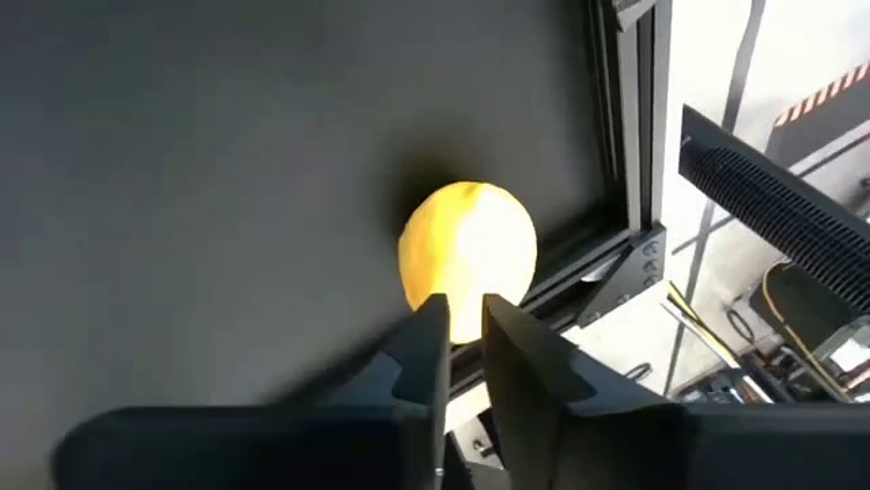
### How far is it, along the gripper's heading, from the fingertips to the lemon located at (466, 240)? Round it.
4 centimetres more.

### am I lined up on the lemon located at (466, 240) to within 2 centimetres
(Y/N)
Y

